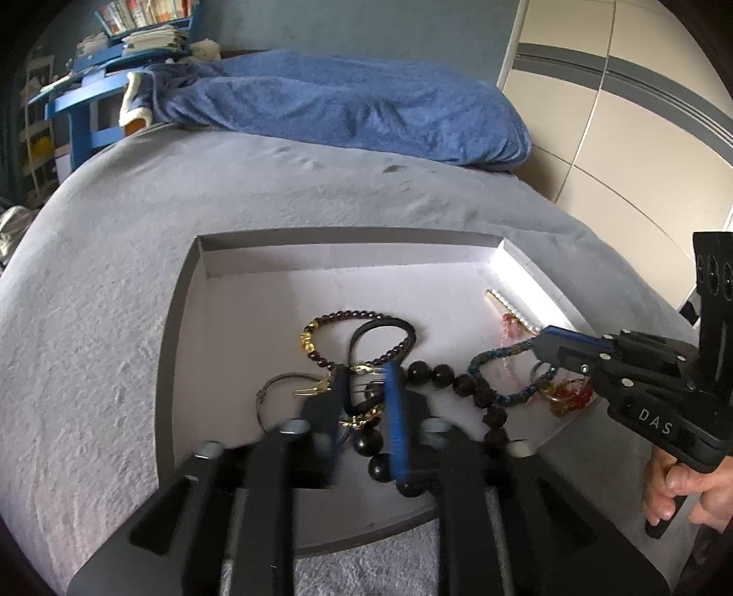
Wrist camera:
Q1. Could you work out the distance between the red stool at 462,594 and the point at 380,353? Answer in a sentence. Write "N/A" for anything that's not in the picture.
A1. N/A

Q2. Locate a blue blanket with one point. Write "N/A" for anything that's not in the picture.
A2. 367,110

Q3. please estimate depth for the point at 392,284
Tell me briefly.
A3. Depth: 22.7 cm.

Q4. Which lies at a shorter distance from the camera: the point at 418,422 or the point at 525,389? Answer in a sentence.
A4. That would be the point at 418,422.

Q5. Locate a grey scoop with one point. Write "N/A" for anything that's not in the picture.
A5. N/A

